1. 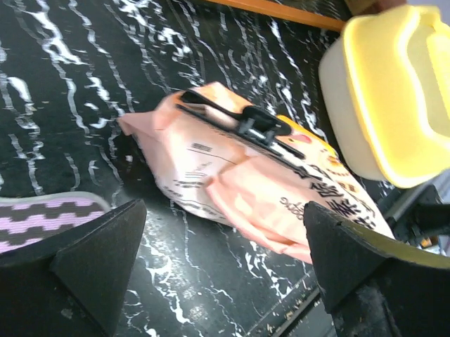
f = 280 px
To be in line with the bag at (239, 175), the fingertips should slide 1.3 cm to the right.
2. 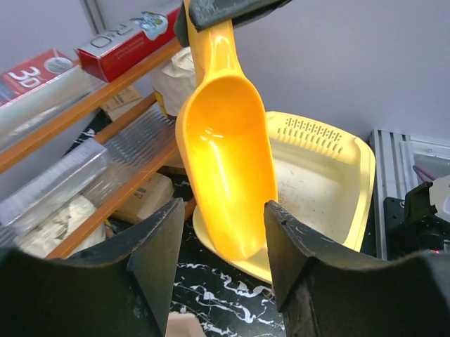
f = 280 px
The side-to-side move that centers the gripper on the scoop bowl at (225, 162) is 0.1 cm to the right.
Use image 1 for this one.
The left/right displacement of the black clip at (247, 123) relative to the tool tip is 1.5 cm to the right.
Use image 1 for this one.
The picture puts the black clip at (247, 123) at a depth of 17.1 cm.
